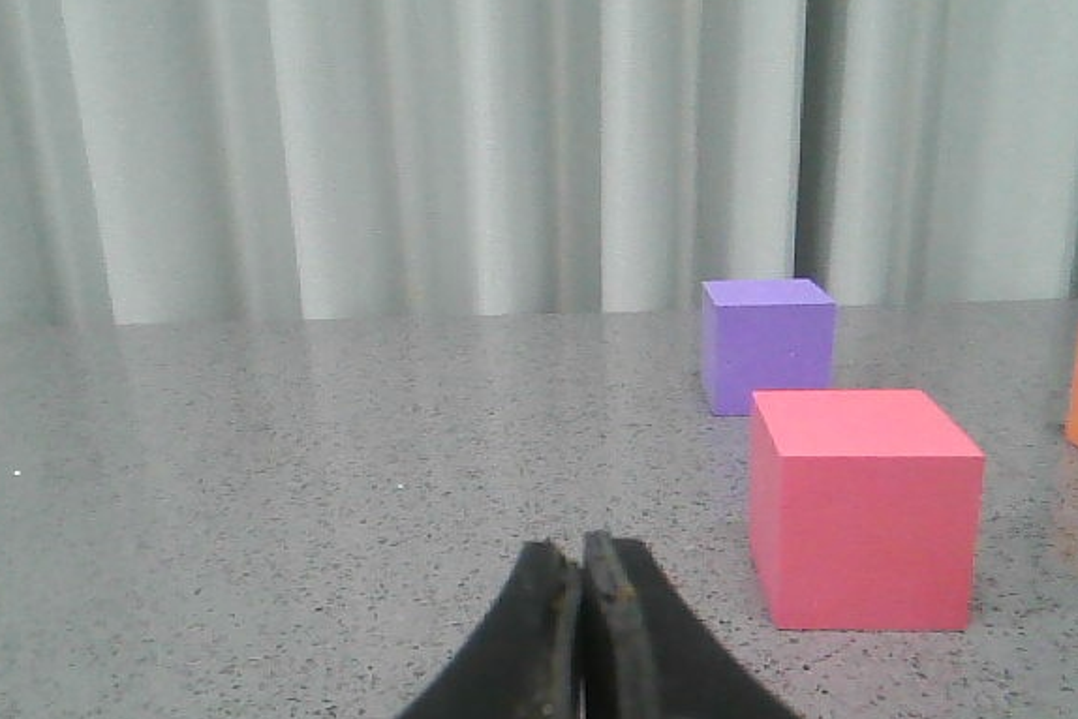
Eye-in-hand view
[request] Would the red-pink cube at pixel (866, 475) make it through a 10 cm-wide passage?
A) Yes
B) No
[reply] A
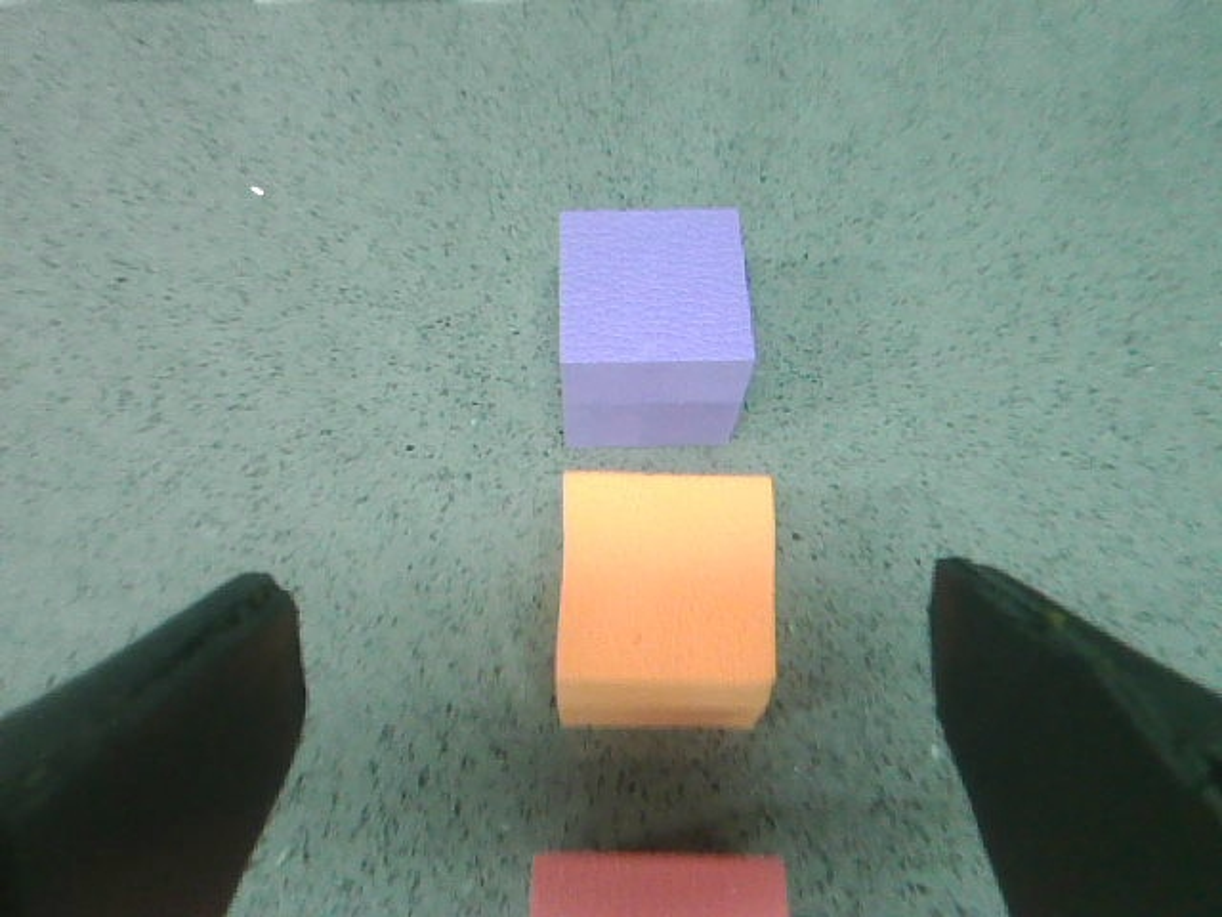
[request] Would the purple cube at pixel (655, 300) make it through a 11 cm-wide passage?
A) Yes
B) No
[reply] A
